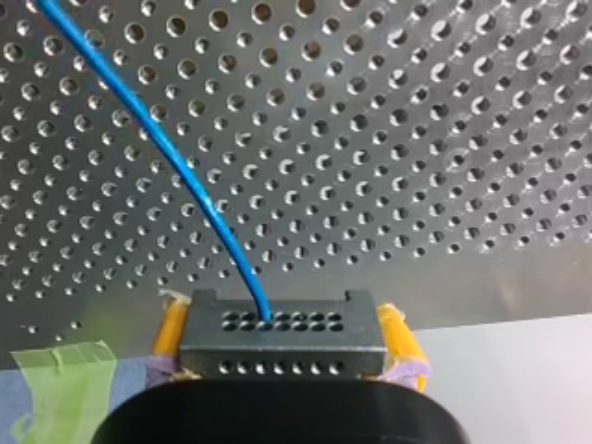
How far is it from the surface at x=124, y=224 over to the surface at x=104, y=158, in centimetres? Approximately 4.4 centimetres
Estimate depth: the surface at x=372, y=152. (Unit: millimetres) Approximately 298 millimetres
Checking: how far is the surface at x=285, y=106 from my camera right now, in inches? Approximately 11.1 inches
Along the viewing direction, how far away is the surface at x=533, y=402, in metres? Approximately 0.521 metres
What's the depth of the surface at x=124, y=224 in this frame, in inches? Approximately 12.7 inches
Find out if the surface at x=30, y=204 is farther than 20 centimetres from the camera Yes
